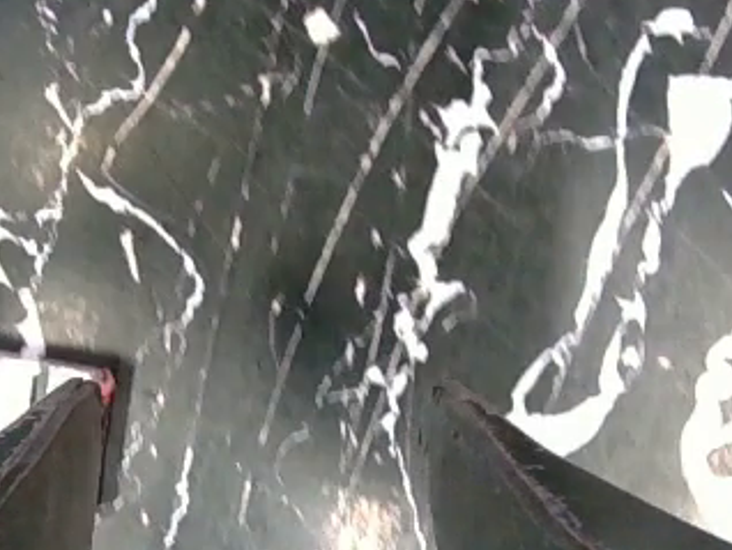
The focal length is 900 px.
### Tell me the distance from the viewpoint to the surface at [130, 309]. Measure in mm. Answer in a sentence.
In camera coordinates, the surface at [130, 309] has a depth of 201 millimeters.

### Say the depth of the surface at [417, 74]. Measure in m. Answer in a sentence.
Measured from the camera, the surface at [417, 74] is 0.193 meters away.

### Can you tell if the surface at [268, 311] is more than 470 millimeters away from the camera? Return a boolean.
false

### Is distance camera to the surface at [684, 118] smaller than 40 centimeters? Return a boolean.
true

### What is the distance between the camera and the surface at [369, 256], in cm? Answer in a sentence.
Measured from the camera, the surface at [369, 256] is 19.9 centimeters away.

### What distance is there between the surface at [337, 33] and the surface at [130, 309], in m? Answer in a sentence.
Measured point to point, the surface at [337, 33] and the surface at [130, 309] are 0.076 meters apart.

